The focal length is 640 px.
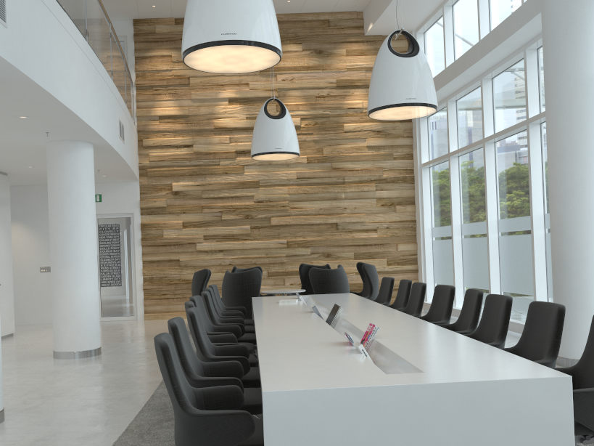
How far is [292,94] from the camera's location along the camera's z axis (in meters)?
14.5

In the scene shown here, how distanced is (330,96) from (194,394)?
11.7m

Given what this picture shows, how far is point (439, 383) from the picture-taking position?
3.07 m

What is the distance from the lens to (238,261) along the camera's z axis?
14.2 meters

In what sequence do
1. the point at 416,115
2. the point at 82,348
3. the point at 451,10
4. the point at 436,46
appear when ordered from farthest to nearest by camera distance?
the point at 436,46 > the point at 451,10 > the point at 82,348 > the point at 416,115

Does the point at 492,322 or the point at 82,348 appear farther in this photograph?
the point at 82,348

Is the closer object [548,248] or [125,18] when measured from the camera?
[548,248]

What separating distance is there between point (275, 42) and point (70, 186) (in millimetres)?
4797

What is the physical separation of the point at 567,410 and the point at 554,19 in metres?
5.45

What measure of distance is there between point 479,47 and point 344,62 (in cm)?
469

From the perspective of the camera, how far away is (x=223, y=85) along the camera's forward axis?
14447mm

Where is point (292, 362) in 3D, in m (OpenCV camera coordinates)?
(-0.03, 0.82, 3.78)

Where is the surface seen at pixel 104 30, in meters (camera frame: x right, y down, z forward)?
(-2.94, -2.93, 9.88)

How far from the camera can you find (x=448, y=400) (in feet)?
10.1

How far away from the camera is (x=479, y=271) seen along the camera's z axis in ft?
38.9

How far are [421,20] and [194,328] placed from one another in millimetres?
10862

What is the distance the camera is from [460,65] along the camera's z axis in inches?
438

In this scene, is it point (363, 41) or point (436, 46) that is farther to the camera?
point (363, 41)

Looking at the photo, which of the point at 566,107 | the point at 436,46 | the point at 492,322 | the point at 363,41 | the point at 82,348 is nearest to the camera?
the point at 492,322

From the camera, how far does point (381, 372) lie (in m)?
3.36

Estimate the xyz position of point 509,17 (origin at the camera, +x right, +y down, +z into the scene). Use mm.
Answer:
(2982, -2874, 9248)

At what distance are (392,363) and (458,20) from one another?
33.4 ft

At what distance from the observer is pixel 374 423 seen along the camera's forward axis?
3.04 m
